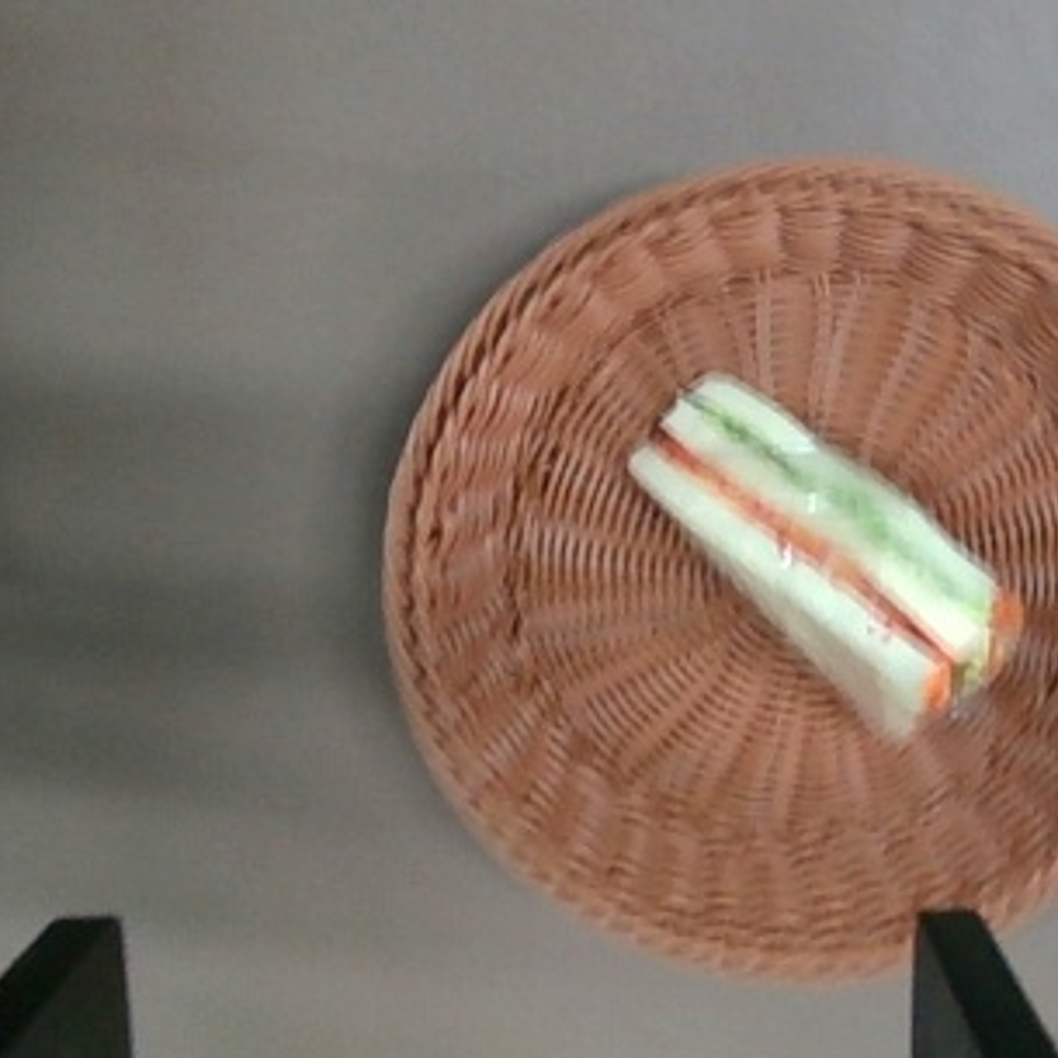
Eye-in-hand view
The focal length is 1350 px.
Pulling the sandwich to centre it in the picture: is the leading edge its right or left side?
Answer: Left.
If an opening were sized for the basket near (x=539, y=681) but the sandwich needed to pass through, would it be too wide or too narrow?
Answer: Too wide.
Is there more horizontal room between the sandwich and the right edge of the photo than between it and the left edge?
Answer: No.
